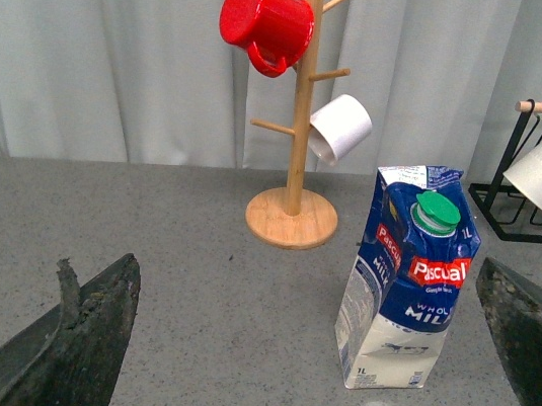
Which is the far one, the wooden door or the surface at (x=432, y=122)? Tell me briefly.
This photo doesn't show any wooden door.
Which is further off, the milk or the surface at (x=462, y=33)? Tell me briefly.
The surface at (x=462, y=33), by depth.
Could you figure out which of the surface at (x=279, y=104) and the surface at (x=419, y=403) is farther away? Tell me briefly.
The more distant is the surface at (x=279, y=104).
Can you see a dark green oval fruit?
No.
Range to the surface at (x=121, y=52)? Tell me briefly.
About 0.597 meters from the camera.
